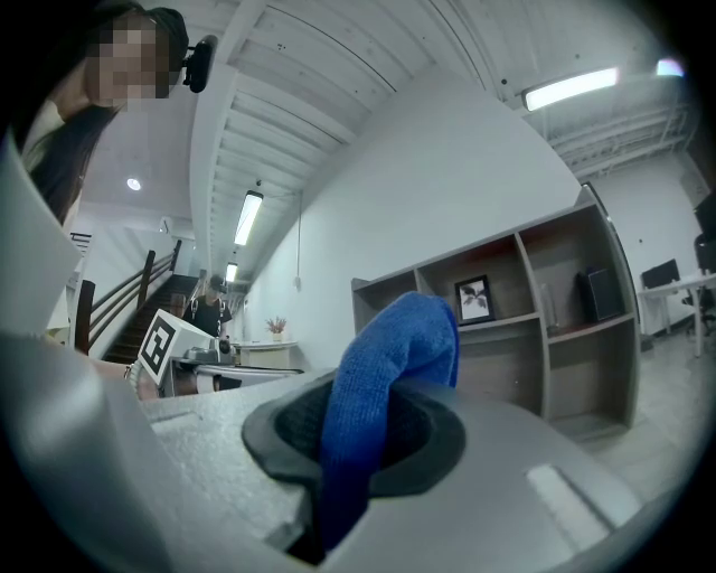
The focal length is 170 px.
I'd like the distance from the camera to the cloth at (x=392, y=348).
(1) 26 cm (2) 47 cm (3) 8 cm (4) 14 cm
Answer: (3)
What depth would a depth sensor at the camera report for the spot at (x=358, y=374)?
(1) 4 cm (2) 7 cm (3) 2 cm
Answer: (2)
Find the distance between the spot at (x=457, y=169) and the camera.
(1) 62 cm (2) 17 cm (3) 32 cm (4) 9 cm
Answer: (1)
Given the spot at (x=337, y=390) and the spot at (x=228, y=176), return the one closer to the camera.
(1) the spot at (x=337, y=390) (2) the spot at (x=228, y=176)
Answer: (1)
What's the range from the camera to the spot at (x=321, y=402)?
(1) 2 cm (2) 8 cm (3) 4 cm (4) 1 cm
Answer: (2)
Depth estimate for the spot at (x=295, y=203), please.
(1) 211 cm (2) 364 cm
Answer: (1)
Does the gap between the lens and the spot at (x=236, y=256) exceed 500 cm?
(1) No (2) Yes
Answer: (1)
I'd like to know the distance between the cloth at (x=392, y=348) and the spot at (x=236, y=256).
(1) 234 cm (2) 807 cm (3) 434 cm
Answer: (3)
